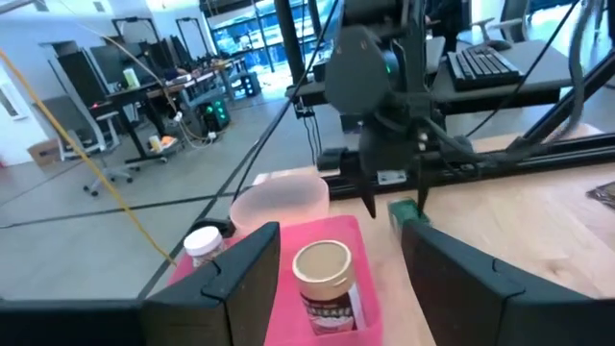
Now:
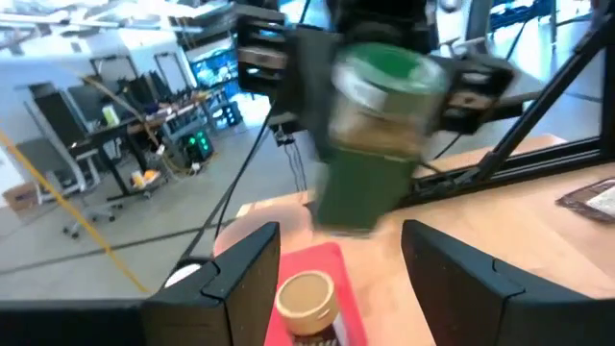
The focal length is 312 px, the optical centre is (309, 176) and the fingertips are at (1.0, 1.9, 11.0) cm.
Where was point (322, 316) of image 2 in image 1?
[338, 284]
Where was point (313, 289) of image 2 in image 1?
[331, 258]
